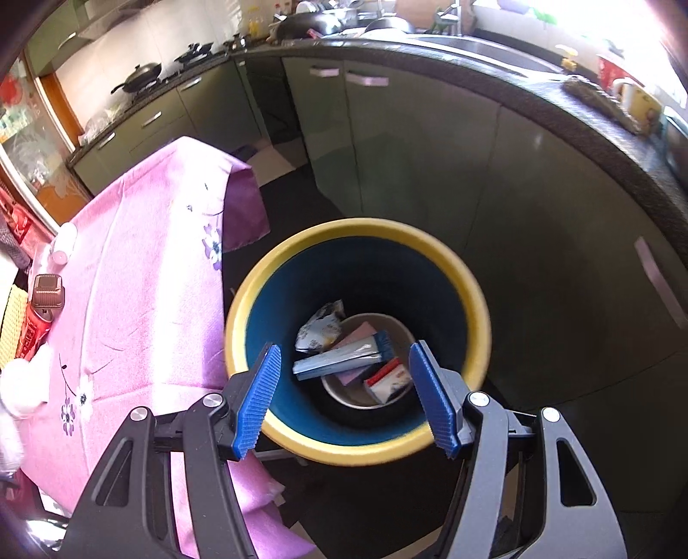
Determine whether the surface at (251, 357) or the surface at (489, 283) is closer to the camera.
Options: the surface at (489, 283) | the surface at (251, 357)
the surface at (251, 357)

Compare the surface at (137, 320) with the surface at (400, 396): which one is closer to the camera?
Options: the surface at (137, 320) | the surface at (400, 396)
the surface at (137, 320)

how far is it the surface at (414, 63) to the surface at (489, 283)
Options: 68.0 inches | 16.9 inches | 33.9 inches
16.9 inches

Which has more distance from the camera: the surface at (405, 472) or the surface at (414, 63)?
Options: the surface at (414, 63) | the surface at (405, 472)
the surface at (405, 472)

